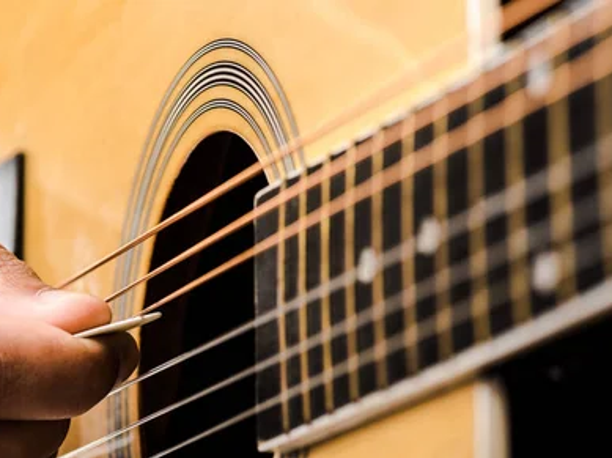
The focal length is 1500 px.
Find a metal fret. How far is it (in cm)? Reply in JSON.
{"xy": [559, 192], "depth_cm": 25.0}
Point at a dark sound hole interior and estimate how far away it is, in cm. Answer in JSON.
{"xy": [206, 312], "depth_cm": 37.1}
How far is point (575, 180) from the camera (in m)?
0.248
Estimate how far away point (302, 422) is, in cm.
30.8
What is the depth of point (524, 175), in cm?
25.6
